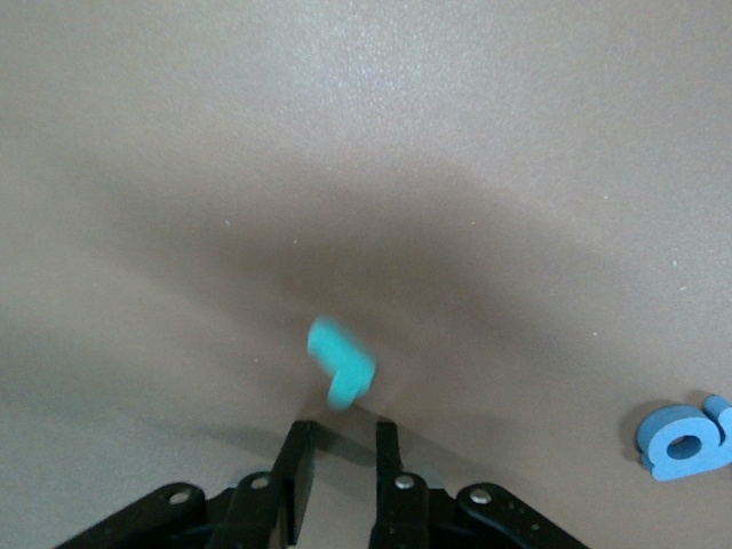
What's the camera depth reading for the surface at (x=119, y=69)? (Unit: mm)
Roughly 123mm

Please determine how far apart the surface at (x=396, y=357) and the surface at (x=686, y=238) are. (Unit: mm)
Roughly 98mm

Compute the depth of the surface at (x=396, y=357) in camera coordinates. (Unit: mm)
Roughly 148mm

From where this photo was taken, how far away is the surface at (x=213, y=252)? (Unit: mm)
Roughly 138mm

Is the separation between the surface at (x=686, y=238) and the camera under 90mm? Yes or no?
No

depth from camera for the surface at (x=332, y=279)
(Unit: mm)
Roughly 141mm

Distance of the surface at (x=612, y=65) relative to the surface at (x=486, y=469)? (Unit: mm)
Roughly 136mm

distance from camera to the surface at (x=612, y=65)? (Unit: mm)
Roughly 122mm

